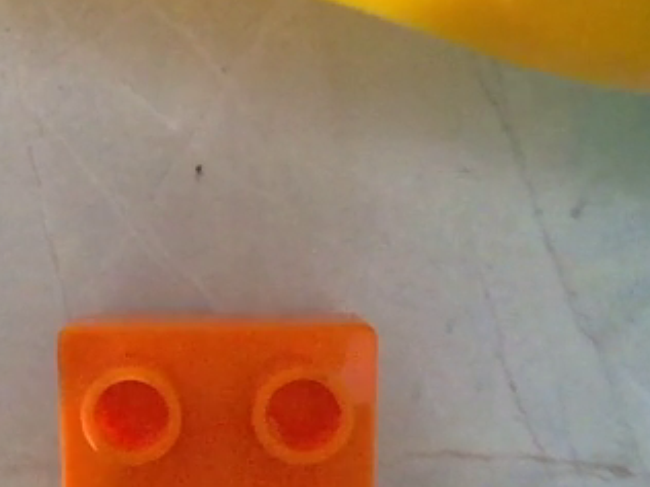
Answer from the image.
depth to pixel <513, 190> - 3.8in.
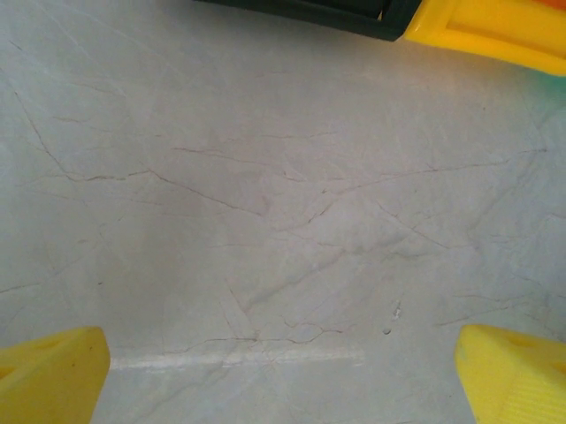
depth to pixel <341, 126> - 7.7in.
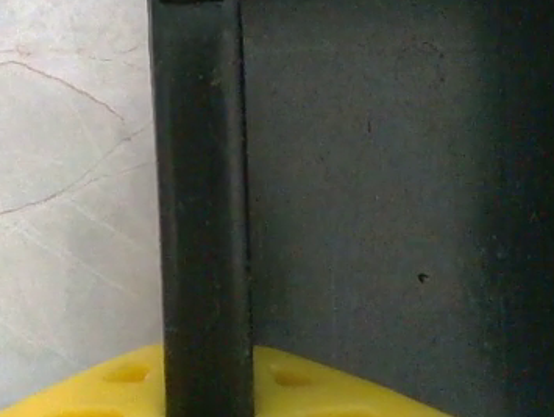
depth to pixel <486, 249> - 5.7in.
